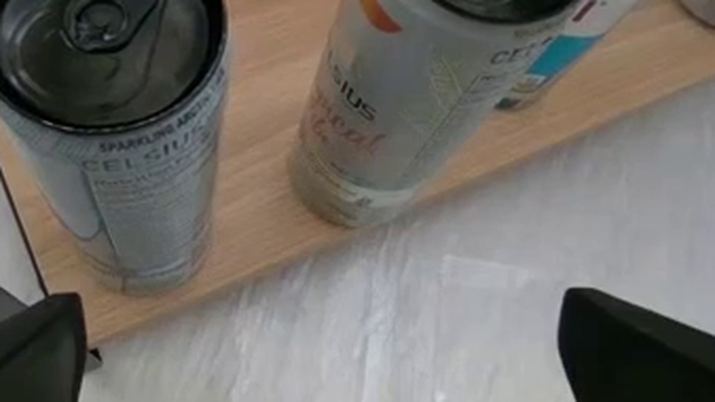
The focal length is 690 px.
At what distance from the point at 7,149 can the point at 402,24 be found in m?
0.193

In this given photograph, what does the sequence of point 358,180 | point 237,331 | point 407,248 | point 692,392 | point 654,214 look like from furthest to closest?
point 654,214, point 407,248, point 237,331, point 358,180, point 692,392

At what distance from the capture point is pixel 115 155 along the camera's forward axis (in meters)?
0.141

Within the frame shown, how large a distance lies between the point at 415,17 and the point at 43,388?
0.125 m

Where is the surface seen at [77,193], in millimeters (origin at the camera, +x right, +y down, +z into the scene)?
(-69, -2, 162)

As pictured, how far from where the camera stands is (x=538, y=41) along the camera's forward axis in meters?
0.174

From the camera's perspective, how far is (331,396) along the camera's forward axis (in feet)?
1.050

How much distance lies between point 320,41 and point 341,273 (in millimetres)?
113

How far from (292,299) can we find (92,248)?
0.133 m

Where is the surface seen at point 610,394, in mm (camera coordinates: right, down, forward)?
(35, 27, 101)

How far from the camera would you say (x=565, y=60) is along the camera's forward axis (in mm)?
300

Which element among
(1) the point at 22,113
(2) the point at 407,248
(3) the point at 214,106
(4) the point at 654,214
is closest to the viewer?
(1) the point at 22,113

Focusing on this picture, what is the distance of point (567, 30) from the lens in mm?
277

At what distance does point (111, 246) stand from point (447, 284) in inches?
7.58

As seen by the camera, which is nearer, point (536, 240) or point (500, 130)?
point (500, 130)

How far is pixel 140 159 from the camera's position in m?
0.147

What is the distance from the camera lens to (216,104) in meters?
0.154

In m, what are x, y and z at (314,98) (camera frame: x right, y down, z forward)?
(-0.017, -0.037, 0.252)

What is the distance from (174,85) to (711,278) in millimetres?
338

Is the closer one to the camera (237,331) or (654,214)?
(237,331)

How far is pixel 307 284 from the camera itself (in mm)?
336

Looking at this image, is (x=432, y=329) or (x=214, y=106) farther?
(x=432, y=329)

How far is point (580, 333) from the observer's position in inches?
4.31
